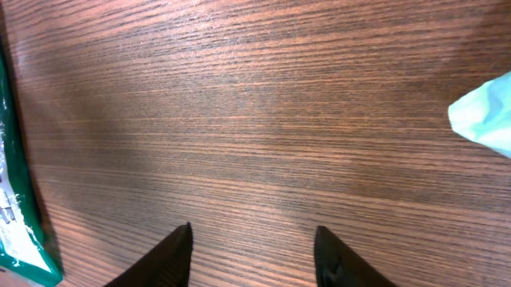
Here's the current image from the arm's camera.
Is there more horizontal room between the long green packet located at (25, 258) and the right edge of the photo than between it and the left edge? yes
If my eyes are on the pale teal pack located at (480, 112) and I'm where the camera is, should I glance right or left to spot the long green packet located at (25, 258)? left
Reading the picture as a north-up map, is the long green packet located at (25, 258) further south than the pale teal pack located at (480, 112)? yes
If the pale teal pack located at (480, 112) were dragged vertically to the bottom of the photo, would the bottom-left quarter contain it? no
